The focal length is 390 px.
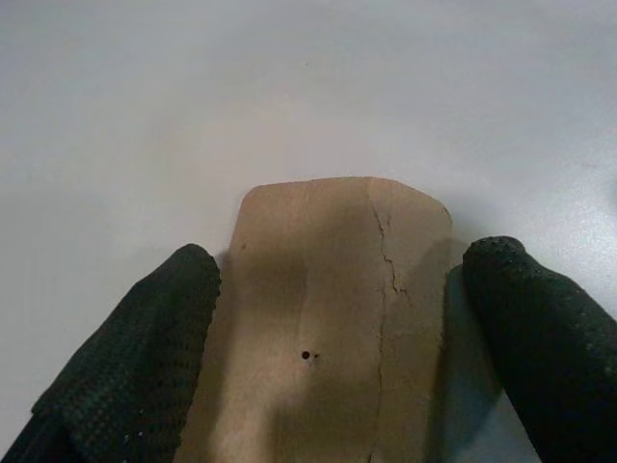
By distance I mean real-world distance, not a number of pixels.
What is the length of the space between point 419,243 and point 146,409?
0.07m

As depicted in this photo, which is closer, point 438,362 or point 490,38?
point 438,362

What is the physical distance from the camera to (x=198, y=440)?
8.5 cm

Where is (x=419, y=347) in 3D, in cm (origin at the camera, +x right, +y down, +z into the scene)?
(2.3, 2.5, 8.3)

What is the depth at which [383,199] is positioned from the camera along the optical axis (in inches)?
3.88

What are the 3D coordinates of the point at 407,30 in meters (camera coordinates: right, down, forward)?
(0.036, -0.074, 0.143)

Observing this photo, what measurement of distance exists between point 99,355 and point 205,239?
2.54 inches

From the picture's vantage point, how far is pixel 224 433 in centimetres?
8.4

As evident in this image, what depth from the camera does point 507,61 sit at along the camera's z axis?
0.13 meters

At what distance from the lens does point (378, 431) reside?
0.07 metres

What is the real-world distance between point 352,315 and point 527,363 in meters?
0.03

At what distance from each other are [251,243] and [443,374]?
56 mm

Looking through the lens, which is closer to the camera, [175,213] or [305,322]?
[305,322]

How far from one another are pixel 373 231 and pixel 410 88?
66 mm

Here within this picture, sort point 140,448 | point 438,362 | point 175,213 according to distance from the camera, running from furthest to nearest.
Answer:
1. point 175,213
2. point 438,362
3. point 140,448

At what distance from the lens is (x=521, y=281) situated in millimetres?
74

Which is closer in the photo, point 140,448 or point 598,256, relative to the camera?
point 140,448

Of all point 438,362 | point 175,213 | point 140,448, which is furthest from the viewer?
point 175,213

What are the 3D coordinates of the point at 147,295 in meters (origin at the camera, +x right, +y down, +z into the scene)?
(-0.030, 0.012, 0.072)

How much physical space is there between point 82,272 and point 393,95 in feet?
0.39

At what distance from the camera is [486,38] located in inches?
5.33

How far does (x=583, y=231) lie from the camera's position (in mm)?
105

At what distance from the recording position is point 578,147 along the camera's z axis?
4.50 inches
